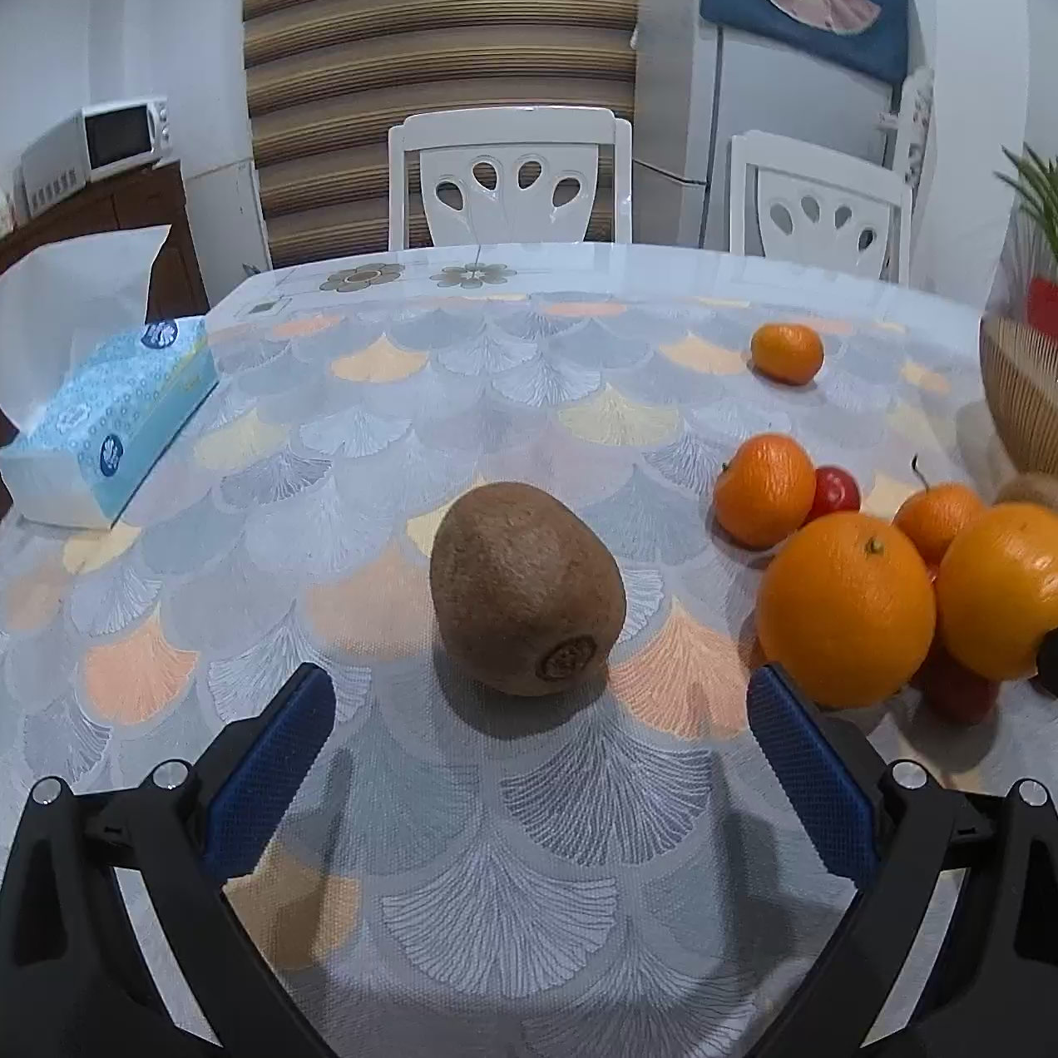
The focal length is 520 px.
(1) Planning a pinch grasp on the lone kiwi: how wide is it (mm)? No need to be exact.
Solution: Roughly 49mm.
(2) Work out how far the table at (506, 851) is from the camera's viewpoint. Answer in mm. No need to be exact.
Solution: Roughly 111mm.
